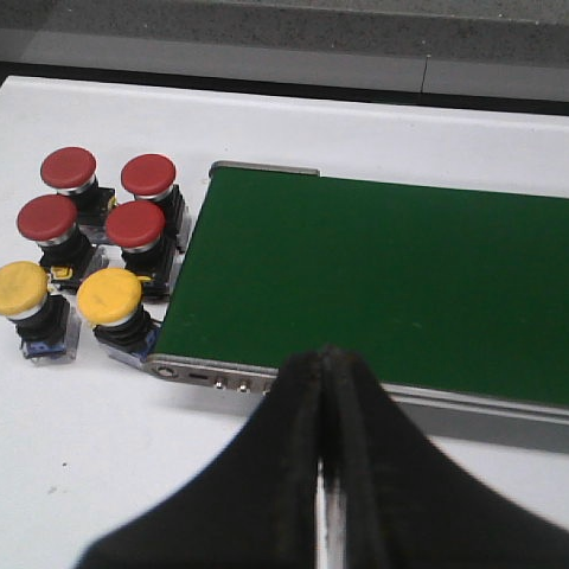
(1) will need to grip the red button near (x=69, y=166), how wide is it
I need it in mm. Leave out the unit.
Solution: 37
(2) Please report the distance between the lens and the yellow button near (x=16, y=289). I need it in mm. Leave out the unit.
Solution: 353
